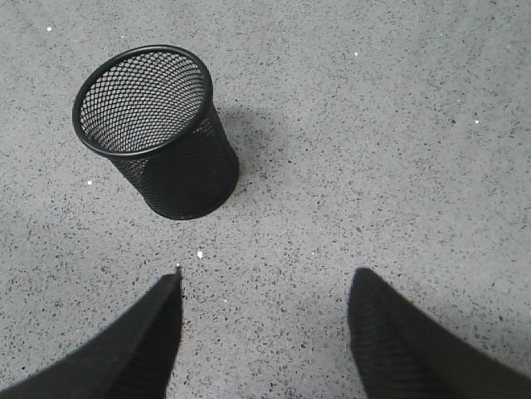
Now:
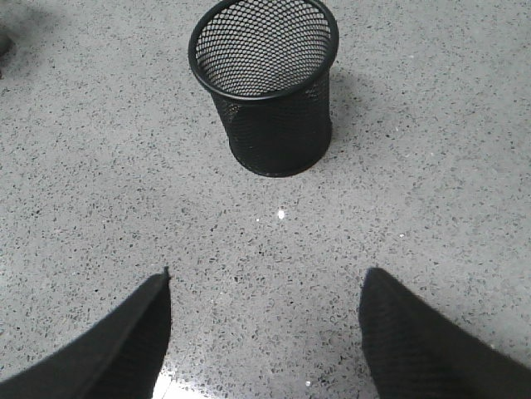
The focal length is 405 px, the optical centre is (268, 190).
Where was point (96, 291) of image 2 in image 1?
[23, 368]
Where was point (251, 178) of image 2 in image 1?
[168, 224]
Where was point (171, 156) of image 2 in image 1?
[86, 217]
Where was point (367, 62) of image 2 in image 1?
[263, 97]
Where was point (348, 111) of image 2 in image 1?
[252, 145]
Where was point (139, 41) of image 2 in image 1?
[45, 109]
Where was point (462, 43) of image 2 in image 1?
[345, 66]
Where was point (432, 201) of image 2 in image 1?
[336, 216]
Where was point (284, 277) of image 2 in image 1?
[209, 316]
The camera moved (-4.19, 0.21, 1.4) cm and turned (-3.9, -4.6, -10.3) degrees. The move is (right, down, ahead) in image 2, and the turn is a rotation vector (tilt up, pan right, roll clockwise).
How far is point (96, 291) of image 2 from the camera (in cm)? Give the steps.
Match in image 1: (23, 368)
Lens distortion: small
Corrected for the turn = (23, 368) rotated by (3.9, 4.6, 10.3) degrees = (47, 289)
Parallax in x = 47 − 96 = -49 px
Pixels from centre = 47 − 268 = -221 px
Depth = (focal length × move right − pixels from centre × move ahead) / parallax = (405 × (-4.19) − (-221) × 1.4) / (-49) = (-1696.95 − (-309.4)) / (-49) = -1387.55 / (-49) = 28.3 cm
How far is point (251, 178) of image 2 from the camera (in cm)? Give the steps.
Match in image 1: (168, 224)
Lens distortion: small
Corrected for the turn = (168, 224) rotated by (3.9, 4.6, 10.3) degrees = (200, 181)
Parallax in x = 200 − 251 = -51 px
Pixels from centre = 200 − 268 = -68 px
Depth = (focal length × move right − pixels from centre × move ahead) / parallax = (405 × (-4.19) − (-68) × 1.4) / (-51) = (-1696.95 − (-95.2)) / (-51) = -1601.75 / (-51) = 31.4 cm
